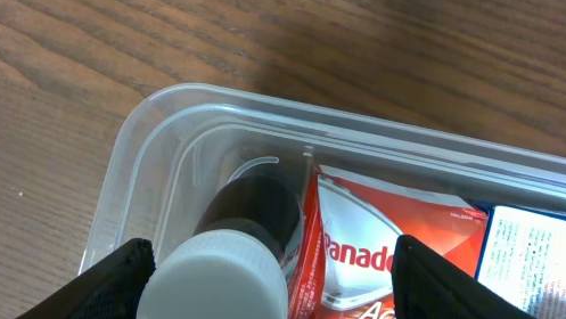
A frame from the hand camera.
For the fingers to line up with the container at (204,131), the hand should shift 30mm to the left.
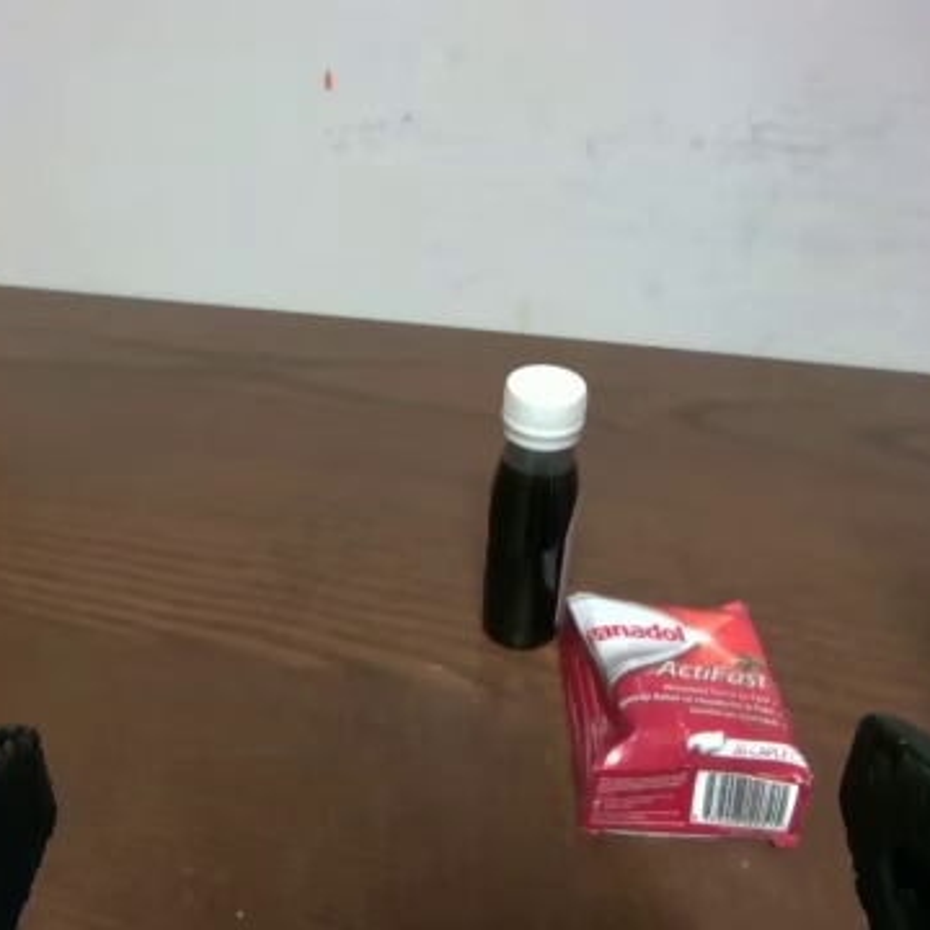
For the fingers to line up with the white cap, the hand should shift 41mm to the right.
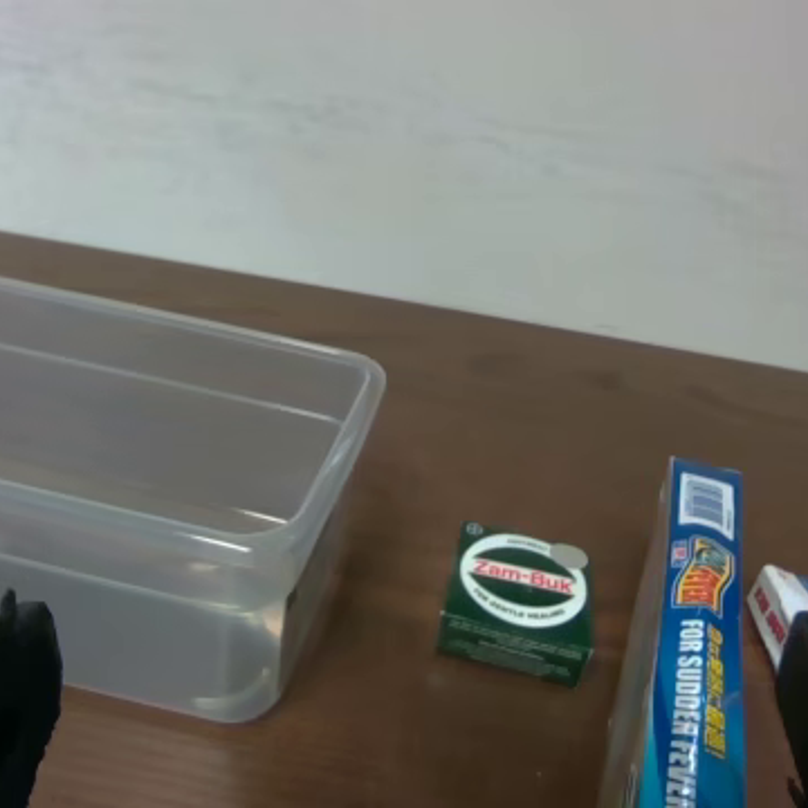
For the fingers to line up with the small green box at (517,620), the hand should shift 40mm to the right.
